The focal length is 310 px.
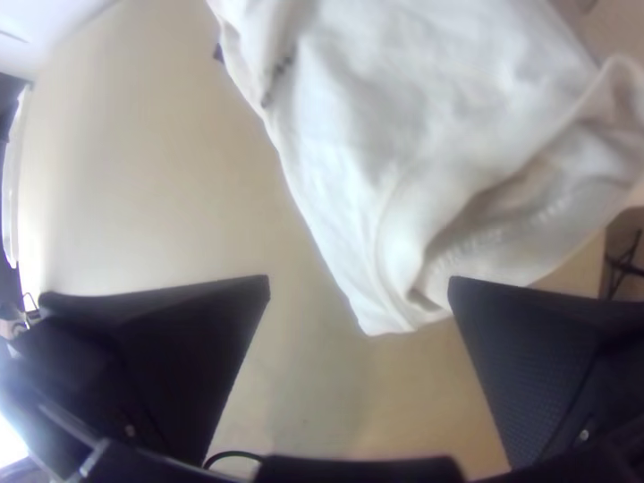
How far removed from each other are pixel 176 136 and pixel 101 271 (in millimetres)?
237

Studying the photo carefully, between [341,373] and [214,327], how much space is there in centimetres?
20.0

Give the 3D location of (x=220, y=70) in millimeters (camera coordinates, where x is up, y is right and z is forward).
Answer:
(167, -108, 263)

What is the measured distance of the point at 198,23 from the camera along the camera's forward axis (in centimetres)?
27.2

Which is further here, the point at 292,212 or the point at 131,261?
the point at 131,261

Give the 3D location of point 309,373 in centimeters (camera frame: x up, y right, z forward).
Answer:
(-11.9, -1.3, 25.9)

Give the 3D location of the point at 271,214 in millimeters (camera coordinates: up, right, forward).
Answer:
(22, -42, 254)

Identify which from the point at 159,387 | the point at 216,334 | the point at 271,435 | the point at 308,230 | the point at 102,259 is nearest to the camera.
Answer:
the point at 159,387

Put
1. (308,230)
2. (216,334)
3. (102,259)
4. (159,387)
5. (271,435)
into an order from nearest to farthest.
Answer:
(159,387) → (216,334) → (308,230) → (271,435) → (102,259)

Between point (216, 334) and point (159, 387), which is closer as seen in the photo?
point (159, 387)

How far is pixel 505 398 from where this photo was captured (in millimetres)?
69

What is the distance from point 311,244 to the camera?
0.24 metres

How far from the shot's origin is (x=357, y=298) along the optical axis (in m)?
0.23

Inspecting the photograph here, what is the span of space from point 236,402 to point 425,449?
7.79 inches

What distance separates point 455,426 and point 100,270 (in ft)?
1.54

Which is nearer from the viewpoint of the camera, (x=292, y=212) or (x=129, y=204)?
(x=292, y=212)

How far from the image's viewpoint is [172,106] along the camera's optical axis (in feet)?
0.94

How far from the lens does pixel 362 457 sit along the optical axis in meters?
0.26

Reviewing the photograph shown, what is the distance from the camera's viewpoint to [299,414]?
27.0cm

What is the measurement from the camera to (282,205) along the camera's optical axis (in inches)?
9.85

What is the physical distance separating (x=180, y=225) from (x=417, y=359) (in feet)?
0.83

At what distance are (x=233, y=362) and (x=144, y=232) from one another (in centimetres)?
29.0

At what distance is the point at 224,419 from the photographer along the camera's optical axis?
1.008 ft
